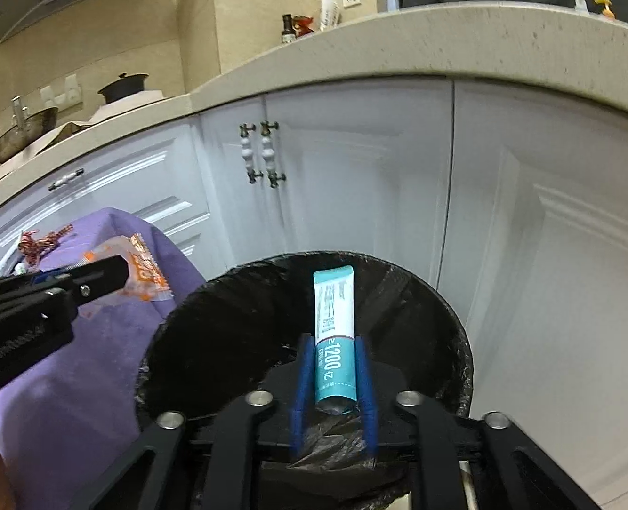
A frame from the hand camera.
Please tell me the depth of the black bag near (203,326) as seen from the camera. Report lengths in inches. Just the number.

11.3

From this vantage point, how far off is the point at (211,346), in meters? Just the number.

0.293

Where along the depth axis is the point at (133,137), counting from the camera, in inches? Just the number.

24.9

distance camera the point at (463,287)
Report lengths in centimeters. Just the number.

28.7

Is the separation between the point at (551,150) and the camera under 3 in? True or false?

false

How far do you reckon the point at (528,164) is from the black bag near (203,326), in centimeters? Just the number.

34.5

